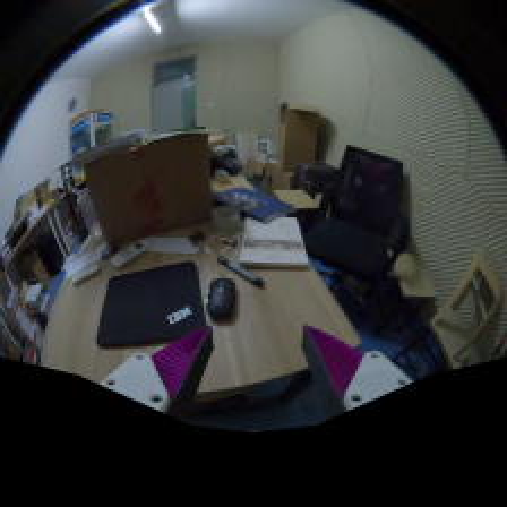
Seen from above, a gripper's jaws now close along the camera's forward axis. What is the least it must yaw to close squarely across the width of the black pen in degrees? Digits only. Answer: 39
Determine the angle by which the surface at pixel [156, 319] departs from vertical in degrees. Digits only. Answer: 89
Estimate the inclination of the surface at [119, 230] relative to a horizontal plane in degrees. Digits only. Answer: 88
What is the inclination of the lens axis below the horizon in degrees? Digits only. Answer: 38
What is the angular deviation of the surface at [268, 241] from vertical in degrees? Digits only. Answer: 88
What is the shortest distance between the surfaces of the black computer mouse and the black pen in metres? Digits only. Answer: 0.04
